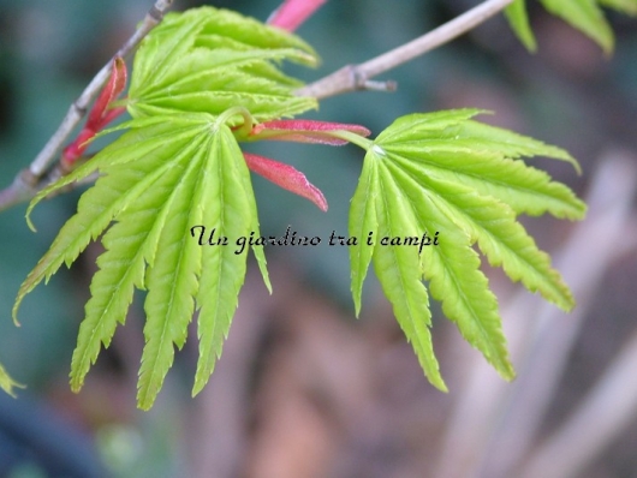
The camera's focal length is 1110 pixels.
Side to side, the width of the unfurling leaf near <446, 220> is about 30 mm.
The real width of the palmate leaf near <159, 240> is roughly 36 mm.
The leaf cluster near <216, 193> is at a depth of 138 mm.
